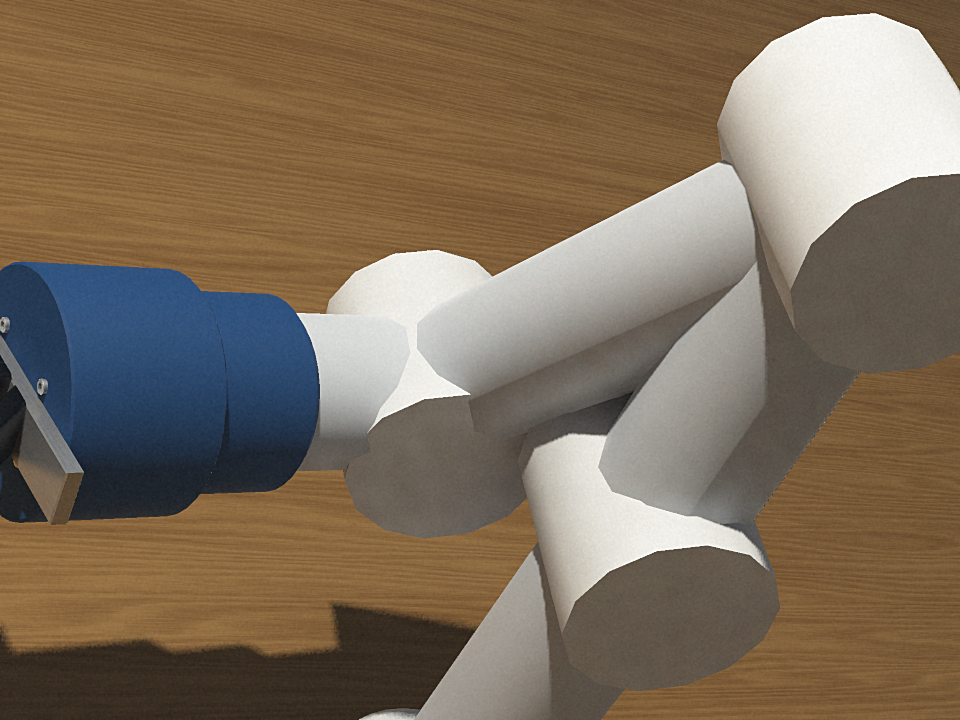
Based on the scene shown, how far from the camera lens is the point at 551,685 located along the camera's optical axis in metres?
0.64

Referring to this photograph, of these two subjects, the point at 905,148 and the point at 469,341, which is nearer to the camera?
the point at 905,148

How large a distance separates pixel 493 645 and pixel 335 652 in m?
0.17

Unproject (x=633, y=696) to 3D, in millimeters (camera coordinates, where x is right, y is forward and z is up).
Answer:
(72, 870, -158)

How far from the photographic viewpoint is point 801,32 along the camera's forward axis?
0.55 meters

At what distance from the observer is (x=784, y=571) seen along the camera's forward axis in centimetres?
99.7

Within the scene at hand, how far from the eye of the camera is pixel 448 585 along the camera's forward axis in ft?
2.85

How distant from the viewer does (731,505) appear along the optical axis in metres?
0.59

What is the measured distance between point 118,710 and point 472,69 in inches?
25.30

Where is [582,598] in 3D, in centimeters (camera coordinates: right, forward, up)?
(3.2, 58.7, -7.6)

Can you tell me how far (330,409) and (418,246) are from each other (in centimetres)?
44.9

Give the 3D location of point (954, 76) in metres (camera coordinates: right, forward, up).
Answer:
(0.428, 1.671, 0.256)

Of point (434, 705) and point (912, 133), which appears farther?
point (434, 705)

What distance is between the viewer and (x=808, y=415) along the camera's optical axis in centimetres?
56.6

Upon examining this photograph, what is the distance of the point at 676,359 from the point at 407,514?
0.14m

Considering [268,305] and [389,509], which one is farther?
[389,509]

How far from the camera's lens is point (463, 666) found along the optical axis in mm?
669

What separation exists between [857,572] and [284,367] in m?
0.51

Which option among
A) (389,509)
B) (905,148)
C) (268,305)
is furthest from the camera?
(389,509)

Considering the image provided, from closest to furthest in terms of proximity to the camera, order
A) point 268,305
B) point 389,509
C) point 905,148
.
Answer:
point 905,148 → point 268,305 → point 389,509

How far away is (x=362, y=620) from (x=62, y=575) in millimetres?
137

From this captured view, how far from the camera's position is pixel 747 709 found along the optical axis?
900mm

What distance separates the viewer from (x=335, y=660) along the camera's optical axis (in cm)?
80.0
